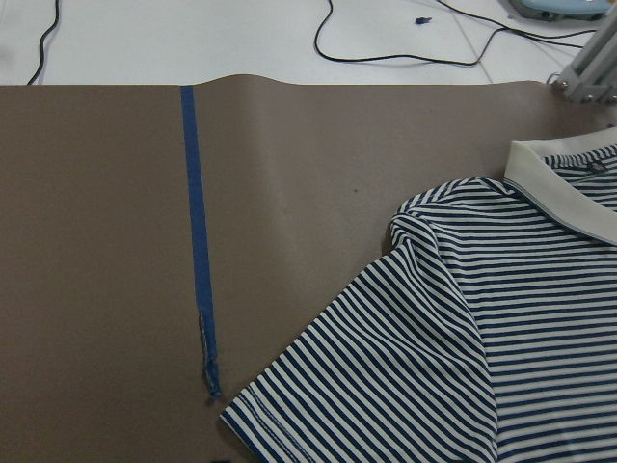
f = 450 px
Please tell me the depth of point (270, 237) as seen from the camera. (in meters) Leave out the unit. 0.313
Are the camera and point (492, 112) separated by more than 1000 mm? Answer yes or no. no
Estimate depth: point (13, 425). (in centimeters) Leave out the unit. 23.1
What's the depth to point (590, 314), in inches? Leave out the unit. 12.7
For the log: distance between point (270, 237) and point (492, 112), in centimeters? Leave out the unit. 25.7
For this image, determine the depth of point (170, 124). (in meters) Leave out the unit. 0.350
